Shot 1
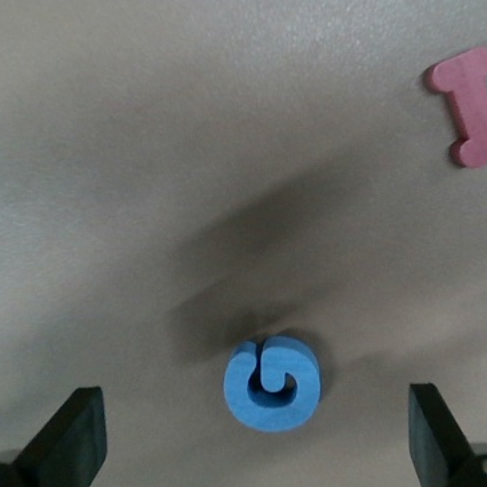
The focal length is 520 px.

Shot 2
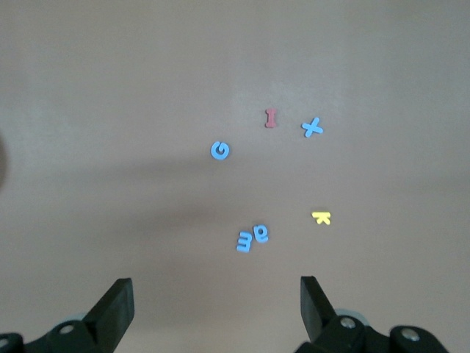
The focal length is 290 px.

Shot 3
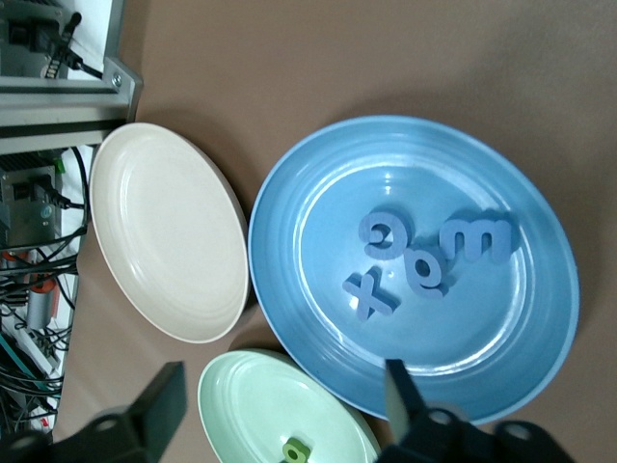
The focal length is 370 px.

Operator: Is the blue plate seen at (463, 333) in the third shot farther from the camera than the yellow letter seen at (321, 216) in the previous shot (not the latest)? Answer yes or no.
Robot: no
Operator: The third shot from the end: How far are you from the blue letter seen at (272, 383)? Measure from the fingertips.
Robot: around 0.008 m
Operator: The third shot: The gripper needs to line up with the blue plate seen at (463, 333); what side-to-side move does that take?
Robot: right by 0.104 m
